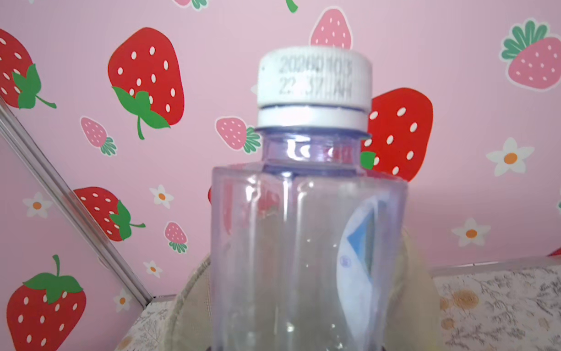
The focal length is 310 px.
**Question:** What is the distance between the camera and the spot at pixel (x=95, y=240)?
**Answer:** The depth is 88.7 centimetres.

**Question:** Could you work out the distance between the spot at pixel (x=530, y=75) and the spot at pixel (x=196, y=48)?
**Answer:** Close to 52.8 centimetres.

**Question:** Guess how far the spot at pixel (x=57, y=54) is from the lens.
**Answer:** Maybe 66.8 centimetres.

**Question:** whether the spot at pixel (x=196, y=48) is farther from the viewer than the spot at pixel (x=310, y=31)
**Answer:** yes

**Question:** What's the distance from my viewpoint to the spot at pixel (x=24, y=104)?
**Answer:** 76.1 centimetres or so.

